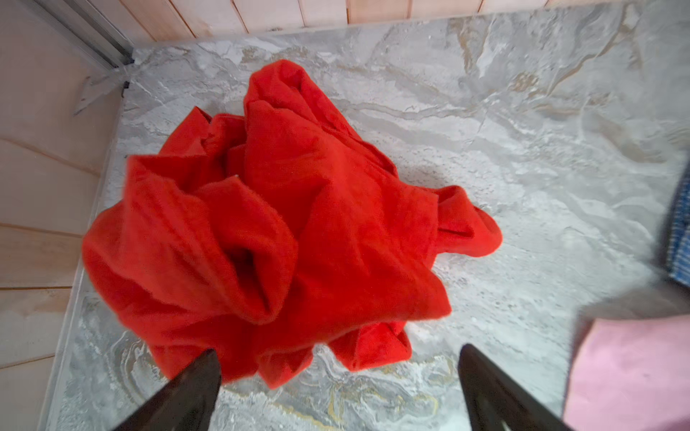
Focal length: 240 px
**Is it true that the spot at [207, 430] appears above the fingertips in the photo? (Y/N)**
N.

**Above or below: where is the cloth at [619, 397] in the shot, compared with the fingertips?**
The cloth at [619, 397] appears below the fingertips in the shot.

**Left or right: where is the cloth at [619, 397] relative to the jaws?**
For the cloth at [619, 397], it's right.

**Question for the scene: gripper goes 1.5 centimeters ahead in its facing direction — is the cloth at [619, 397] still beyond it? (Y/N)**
Y

